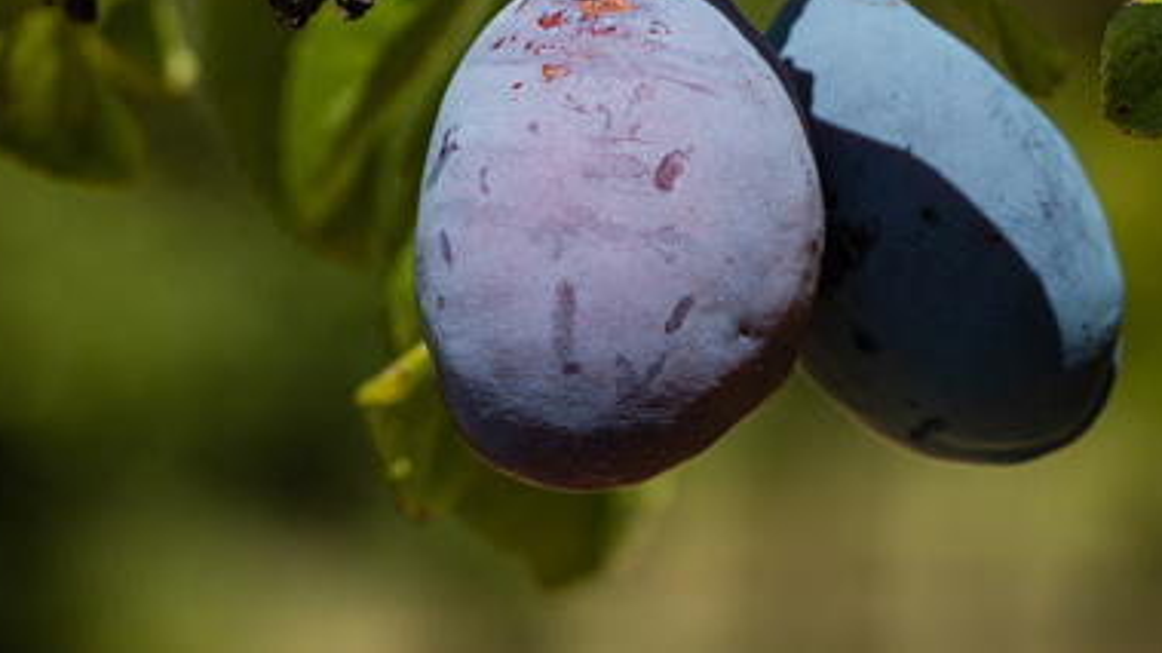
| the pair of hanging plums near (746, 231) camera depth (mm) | 183 |
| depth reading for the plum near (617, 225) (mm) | 180 |
